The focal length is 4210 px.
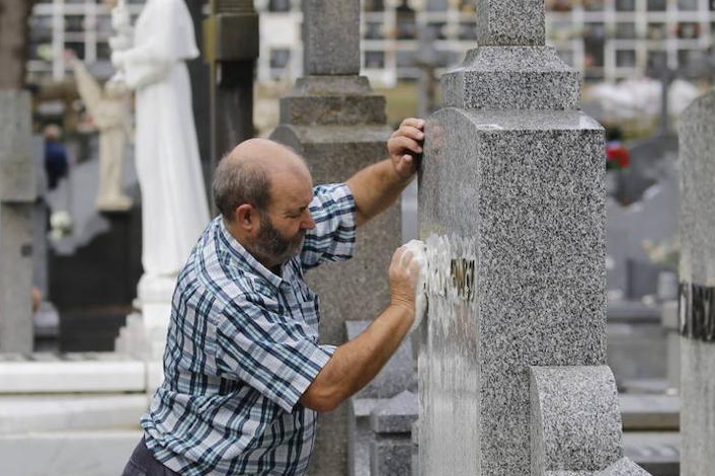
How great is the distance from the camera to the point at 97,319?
3647 cm

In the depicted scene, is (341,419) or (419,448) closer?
(419,448)

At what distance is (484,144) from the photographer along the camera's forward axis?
919 cm

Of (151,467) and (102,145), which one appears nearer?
(151,467)

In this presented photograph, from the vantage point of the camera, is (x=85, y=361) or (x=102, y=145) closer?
(x=85, y=361)

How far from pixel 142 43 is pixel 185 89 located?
450 mm

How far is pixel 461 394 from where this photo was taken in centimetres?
967

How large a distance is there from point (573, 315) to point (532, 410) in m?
0.24

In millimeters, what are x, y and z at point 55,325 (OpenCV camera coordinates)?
(-1857, 538, 25839)

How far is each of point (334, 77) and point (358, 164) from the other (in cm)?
86

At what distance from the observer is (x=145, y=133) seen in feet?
73.2

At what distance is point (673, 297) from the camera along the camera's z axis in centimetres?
3037

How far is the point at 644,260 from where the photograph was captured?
34362 millimetres

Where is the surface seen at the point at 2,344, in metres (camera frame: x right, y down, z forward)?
(-1.95, 0.59, 23.08)

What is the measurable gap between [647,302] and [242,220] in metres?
22.4

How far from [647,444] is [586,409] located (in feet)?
27.5

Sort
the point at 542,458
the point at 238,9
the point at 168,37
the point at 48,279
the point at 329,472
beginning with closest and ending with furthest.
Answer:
the point at 542,458 < the point at 329,472 < the point at 238,9 < the point at 168,37 < the point at 48,279

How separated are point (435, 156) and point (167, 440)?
3.11 ft

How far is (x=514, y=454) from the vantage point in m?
9.35

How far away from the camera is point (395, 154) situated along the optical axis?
10518 mm

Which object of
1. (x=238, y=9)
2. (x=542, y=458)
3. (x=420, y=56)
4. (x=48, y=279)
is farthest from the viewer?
(x=420, y=56)

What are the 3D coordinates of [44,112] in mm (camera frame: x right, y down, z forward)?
(-4716, -1882, 63283)

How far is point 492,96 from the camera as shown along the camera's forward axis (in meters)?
9.64
